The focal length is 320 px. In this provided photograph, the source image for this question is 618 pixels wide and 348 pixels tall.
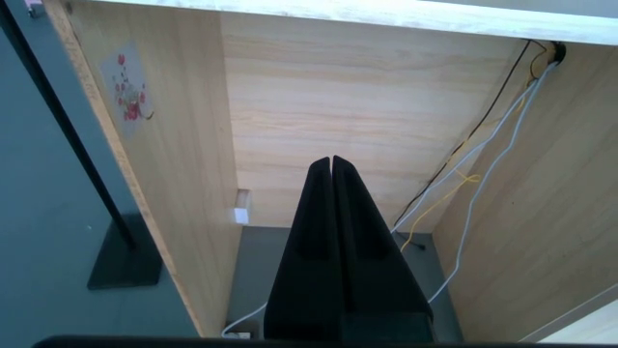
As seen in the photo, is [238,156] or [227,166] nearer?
[227,166]

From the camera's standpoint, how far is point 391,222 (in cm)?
117.1

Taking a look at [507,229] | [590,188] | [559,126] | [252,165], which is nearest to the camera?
[590,188]

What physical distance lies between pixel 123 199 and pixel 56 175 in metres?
0.267

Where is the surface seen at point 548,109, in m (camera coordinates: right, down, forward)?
(0.527, -0.160, 0.713)

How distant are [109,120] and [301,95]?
0.543 metres

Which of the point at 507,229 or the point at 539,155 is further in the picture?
the point at 507,229

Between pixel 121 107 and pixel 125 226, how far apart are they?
87.6 centimetres

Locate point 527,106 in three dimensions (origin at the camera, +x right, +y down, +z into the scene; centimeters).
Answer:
(51.8, -17.9, 76.9)

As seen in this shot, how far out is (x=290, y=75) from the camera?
2.487 feet

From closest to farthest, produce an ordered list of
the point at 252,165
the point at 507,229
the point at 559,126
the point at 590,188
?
the point at 590,188 < the point at 559,126 < the point at 507,229 < the point at 252,165

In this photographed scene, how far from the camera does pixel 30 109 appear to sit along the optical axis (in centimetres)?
130.4

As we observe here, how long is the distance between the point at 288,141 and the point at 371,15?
0.688m

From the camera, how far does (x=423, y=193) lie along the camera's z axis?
105.4 centimetres

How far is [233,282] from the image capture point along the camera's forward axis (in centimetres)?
103.0

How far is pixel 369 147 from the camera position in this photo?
91.7cm

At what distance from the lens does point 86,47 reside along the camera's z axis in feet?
0.848

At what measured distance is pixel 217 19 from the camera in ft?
2.144

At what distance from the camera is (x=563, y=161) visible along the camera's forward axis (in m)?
0.675

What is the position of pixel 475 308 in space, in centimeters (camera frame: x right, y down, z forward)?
(47.2, 35.7, 92.3)

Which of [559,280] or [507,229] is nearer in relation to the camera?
[559,280]

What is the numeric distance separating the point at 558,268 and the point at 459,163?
0.374 metres

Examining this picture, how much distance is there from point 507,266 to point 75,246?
122.5cm
